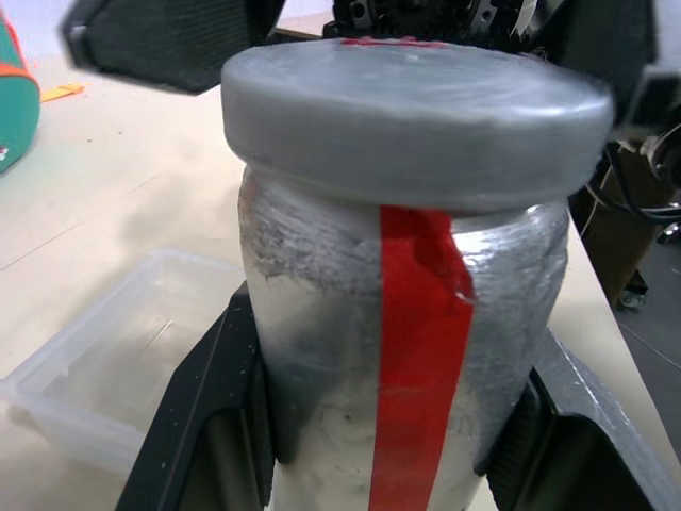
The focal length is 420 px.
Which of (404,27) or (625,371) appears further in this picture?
(625,371)

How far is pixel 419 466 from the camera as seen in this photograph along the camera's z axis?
63 mm

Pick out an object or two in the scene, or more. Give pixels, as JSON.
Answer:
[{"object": "box", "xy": [127, 362]}, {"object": "jar", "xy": [399, 340]}, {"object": "lid", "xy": [414, 108]}]

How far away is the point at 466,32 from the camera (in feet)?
0.419

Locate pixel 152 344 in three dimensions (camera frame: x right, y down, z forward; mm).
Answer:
(-109, 51, 242)

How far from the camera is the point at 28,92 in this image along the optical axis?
0.345 metres

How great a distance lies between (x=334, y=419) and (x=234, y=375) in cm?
1.6

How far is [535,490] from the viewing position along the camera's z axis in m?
0.064

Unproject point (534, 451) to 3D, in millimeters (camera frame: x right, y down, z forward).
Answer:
(29, 29, 62)

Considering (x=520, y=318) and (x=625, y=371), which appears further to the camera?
(x=625, y=371)

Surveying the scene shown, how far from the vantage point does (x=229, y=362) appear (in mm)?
64

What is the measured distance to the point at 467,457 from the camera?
0.064 m

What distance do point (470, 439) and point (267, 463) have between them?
0.033 meters

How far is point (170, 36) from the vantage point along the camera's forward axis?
2.71 inches

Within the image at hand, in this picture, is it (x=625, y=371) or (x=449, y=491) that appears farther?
(x=625, y=371)

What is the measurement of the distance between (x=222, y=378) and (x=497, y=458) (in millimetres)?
46

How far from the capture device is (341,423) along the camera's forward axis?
0.060 meters

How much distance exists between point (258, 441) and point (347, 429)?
1.5 cm
